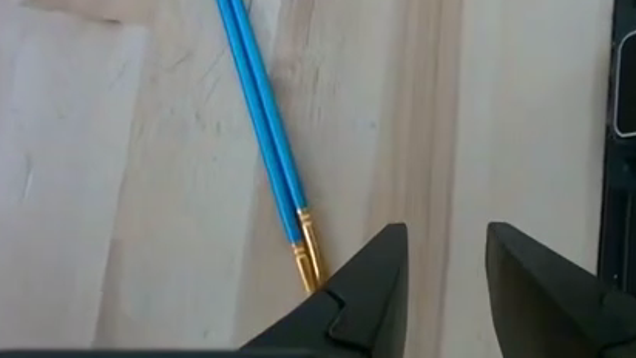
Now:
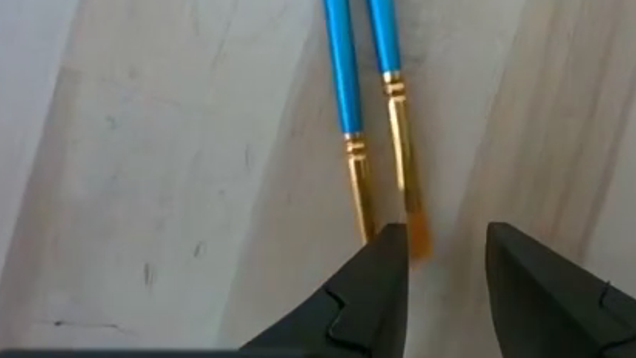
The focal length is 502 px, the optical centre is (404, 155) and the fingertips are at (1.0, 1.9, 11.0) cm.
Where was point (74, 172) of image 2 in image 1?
[125, 299]
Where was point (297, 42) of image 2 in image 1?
[245, 201]
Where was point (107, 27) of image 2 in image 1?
[135, 211]
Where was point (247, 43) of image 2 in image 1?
[216, 207]
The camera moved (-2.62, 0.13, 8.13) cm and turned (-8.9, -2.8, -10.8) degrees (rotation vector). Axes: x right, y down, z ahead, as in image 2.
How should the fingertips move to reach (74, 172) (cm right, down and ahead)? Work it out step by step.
Same point in image 1: (125, 299)
Lens distortion: small
Without the rotation = (125, 299) rotated by (8.9, 2.8, 10.8) degrees = (149, 166)
Disparity in x = 149 - 74 = 75 px
Pixels from centre = 149 - 404 = -255 px
Depth = (focal length * move right - pixels from centre * move ahead) / disparity = (502 * (-2.62) - (-255) * 8.13) / 75 = (-1315.24 - (-2073.15)) / 75 = 757.91 / 75 = 10.1 cm
Right of the camera = (x - centre x) * depth / focal length = (74 - 404) * 10.1 / 502 = -6.6 cm
Down from the camera = (y - centre y) * depth / focal length = (172 - 155) * 10.1 / 502 = 0.3 cm
From the fingertips = (right, down, depth) - fingertips = (-6.6, 0.3, 10.1) - (1.0, 1.9, 11.0) = (-7.6, -1.6, -0.9) cm
If I closed now, would that point be between the fingertips? no
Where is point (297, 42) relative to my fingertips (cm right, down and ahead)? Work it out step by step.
Same point in image 1: (245, 201)
Lens distortion: small
Without the rotation = (245, 201) rotated by (8.9, 2.8, 10.8) degrees = (273, 95)
Disparity in y = 95 - 42 = 53 px
Pixels from centre = 95 - 155 = -60 px
Depth = (focal length * move down - pixels from centre * move ahead) / disparity = (502 * 0.13 - (-60) * 8.13) / 53 = (65.26 - (-487.8)) / 53 = 553.06 / 53 = 10.4 cm
Right of the camera = (x - centre x) * depth / focal length = (297 - 404) * 10.4 / 502 = -2.2 cm
Down from the camera = (y - centre y) * depth / focal length = (42 - 155) * 10.4 / 502 = -2.3 cm
From the fingertips = (right, down, depth) - fingertips = (-2.2, -2.3, 10.4) - (1.0, 1.9, 11.0) = (-3.2, -4.2, -0.6) cm
If I closed now, would that point be between the fingertips? no
